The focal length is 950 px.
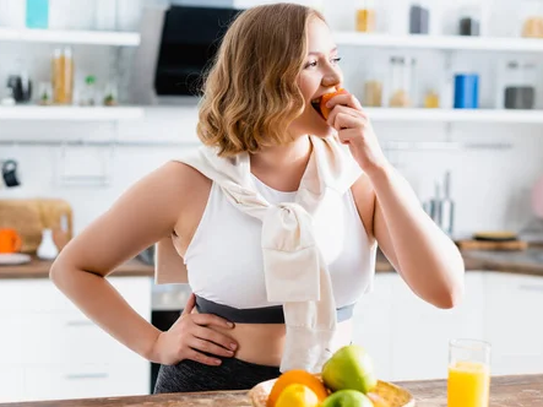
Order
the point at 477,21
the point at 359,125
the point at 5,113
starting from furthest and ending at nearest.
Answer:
the point at 477,21 → the point at 5,113 → the point at 359,125

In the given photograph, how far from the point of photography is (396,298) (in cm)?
384

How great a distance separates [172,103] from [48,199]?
68 cm

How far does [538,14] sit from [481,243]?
1.12 m

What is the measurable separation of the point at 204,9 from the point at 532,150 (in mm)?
1873

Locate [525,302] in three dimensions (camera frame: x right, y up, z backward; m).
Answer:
(1.01, -0.39, -3.82)

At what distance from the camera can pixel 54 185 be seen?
4083mm

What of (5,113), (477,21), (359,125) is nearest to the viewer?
(359,125)

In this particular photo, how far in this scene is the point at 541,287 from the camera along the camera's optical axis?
148 inches

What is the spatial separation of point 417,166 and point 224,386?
2856 millimetres

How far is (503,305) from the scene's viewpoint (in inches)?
153

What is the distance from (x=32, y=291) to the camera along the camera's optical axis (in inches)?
137

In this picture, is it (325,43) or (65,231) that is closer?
(325,43)

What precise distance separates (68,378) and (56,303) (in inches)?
11.2

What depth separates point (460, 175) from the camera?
4.61m

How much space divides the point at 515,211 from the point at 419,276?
3.02 meters

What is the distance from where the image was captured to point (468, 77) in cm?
435

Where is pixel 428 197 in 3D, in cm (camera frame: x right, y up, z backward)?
(74, 3, -454)

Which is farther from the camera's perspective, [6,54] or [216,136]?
[6,54]

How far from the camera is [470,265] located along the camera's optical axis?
3.89 meters

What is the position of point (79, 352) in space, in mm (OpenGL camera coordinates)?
(-718, -556, -3519)

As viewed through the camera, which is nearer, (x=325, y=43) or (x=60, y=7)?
(x=325, y=43)

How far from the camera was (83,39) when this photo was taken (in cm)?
377
